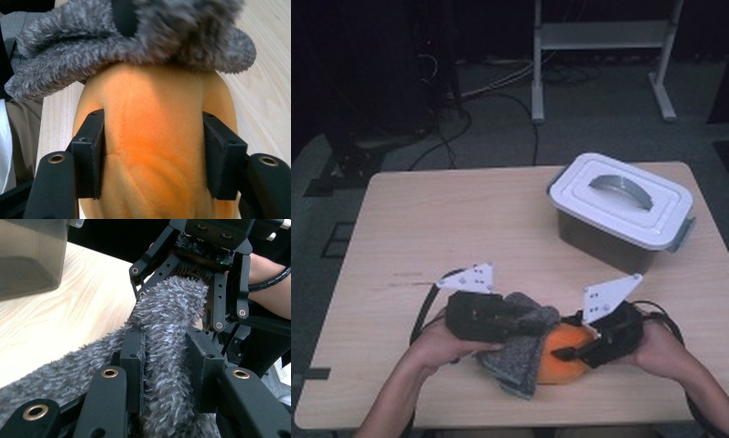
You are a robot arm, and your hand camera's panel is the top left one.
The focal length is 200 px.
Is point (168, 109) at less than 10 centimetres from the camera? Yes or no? Yes.
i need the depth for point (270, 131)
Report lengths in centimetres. 20.8 centimetres or so.
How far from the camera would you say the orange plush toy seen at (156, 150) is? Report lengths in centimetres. Its depth is about 7.5 centimetres.
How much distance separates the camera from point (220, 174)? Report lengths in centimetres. The camera is 7.5 centimetres from point (220, 174).
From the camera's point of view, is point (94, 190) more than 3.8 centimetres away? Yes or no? Yes.
